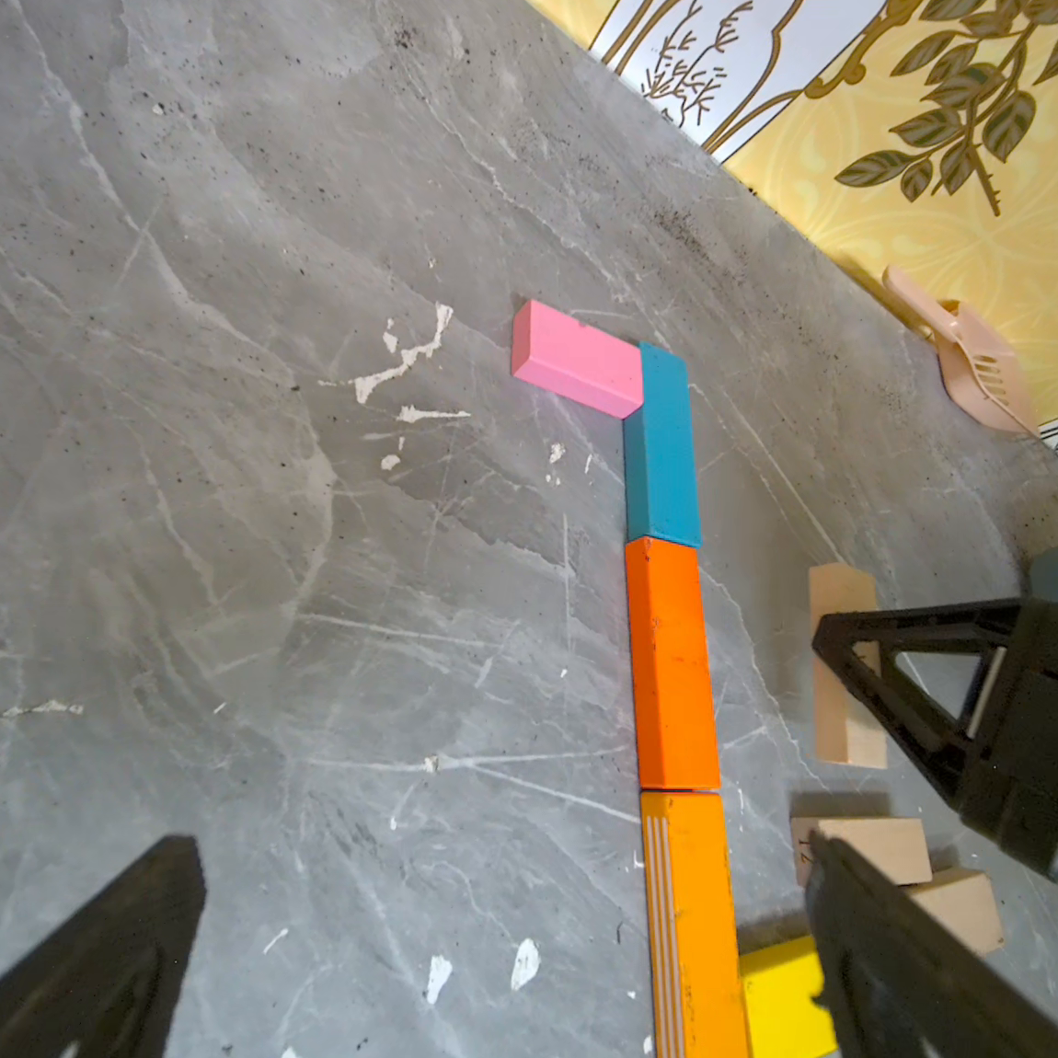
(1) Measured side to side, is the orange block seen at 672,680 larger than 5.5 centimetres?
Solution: No
